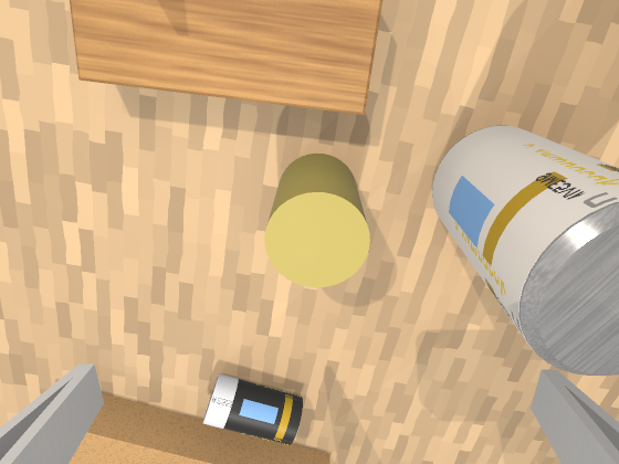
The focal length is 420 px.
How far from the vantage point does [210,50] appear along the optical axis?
0.594ft

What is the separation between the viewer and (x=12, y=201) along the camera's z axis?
24.6 cm

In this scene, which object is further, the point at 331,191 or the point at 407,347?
the point at 407,347

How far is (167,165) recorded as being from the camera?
0.235 m

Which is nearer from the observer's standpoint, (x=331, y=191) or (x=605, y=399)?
(x=331, y=191)

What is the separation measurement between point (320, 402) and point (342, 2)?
0.257 meters

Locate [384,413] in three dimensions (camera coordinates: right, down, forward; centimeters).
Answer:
(5.6, 13.7, 30.9)

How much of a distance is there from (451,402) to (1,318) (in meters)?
0.317

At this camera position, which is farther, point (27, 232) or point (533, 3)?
point (27, 232)

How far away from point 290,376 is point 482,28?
243 millimetres

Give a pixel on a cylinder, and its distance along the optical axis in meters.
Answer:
[317, 223], 0.175 meters

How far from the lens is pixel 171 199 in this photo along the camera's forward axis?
24.4 cm

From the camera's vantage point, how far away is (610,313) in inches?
4.95

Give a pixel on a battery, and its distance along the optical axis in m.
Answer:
(254, 410), 0.272 m

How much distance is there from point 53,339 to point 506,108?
1.041 ft

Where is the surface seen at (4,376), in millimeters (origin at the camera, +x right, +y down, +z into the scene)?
(-216, 103, 300)

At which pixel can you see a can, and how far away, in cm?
(565, 248), 11.9 cm

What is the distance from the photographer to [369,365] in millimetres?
290

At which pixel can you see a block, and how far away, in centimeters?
(229, 38), 17.9 centimeters

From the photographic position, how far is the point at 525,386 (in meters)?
0.296

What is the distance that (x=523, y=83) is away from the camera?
0.703 ft
